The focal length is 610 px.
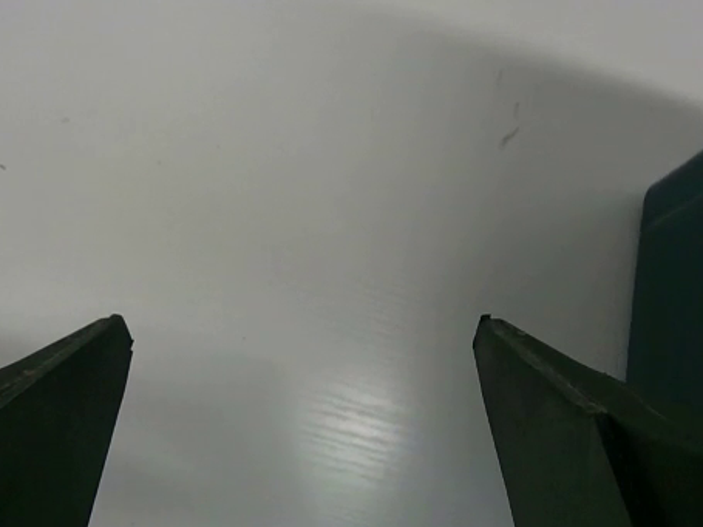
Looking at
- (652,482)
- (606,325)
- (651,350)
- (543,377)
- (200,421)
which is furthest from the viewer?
(606,325)

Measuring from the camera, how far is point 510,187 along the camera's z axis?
35.4 cm

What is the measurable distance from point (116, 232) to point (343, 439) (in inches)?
6.12

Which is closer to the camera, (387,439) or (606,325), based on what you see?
(387,439)

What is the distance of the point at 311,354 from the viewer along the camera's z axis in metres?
0.31

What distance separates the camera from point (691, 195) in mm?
312

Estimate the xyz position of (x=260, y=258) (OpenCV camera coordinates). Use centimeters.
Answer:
(-4.8, -0.2, 31.6)

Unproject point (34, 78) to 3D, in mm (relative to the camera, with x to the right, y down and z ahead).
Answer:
(-170, -100, 316)

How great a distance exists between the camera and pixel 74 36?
32.6 cm

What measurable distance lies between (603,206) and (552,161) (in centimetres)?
4.0

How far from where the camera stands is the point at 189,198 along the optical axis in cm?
31.6

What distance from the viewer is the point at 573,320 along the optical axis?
341 millimetres

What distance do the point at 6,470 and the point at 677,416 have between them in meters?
0.10

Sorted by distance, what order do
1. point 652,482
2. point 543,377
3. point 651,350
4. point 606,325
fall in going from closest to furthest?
point 652,482 → point 543,377 → point 651,350 → point 606,325

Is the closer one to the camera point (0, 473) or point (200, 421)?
point (0, 473)

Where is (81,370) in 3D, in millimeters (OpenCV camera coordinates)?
(-54, 21, 119)

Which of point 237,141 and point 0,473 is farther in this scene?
point 237,141

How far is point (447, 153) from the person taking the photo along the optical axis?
1.153 ft

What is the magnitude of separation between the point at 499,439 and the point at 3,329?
0.818 ft

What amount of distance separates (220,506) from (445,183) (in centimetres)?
20.7

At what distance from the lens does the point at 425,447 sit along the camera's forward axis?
0.31m

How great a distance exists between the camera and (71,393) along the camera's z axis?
0.11 m

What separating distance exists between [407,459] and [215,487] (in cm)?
9.5
